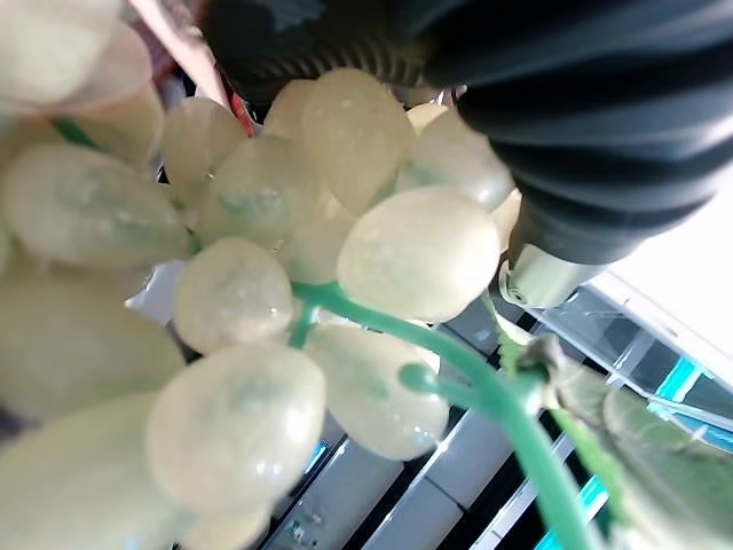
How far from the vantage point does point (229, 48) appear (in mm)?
75

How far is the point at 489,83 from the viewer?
0.164ft

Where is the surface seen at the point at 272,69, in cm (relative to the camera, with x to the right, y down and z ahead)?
(-2.2, -5.0, 7.9)

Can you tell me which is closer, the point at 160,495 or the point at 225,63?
the point at 160,495

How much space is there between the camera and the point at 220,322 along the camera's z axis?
7.5 cm

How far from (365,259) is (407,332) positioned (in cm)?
2.3

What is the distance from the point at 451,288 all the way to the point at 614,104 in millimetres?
37

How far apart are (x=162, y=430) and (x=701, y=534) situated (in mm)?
120

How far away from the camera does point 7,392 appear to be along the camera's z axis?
0.213ft

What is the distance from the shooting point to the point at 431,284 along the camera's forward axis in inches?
2.76

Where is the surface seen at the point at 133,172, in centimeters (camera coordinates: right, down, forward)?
(-5.2, -2.7, 7.9)

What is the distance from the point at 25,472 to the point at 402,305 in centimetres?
8.5

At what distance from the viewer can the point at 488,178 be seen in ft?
0.222

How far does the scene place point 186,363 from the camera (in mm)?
79

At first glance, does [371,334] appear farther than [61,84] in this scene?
Yes

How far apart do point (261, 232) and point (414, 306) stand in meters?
0.040

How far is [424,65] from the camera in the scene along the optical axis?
0.058 metres

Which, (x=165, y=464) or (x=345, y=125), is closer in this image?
(x=165, y=464)

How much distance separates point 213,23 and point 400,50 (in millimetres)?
38

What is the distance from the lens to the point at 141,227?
0.078 m

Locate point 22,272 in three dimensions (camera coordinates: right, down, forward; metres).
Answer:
(-0.068, -0.004, 0.069)
